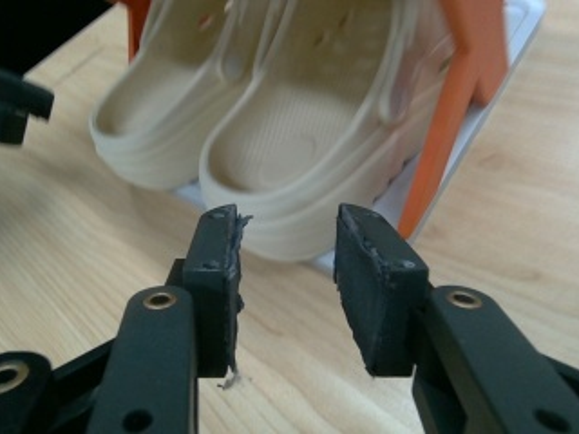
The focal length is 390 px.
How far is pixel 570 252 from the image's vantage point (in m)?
0.201

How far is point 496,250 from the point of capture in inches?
8.24

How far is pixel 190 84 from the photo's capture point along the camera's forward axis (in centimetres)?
23.8

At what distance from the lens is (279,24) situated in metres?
0.222

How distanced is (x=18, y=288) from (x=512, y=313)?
306mm

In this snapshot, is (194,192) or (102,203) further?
(102,203)

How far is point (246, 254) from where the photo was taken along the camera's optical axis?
240mm

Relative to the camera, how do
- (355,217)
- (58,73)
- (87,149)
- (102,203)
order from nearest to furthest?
(355,217) → (102,203) → (87,149) → (58,73)

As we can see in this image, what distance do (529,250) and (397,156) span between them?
0.262ft

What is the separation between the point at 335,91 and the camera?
9.70 inches

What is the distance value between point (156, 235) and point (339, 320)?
0.137m

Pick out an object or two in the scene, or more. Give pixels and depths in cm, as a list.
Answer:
- beige heels (299, 136): 23.0 cm

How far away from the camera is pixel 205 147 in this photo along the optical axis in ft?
0.681

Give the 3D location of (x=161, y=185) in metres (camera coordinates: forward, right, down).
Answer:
(0.259, -0.086, -0.021)

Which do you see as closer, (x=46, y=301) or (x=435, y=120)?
(x=435, y=120)

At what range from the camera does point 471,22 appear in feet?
0.517

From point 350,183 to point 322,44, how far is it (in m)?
0.111

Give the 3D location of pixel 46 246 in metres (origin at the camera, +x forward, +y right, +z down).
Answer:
(0.282, -0.184, 0.023)
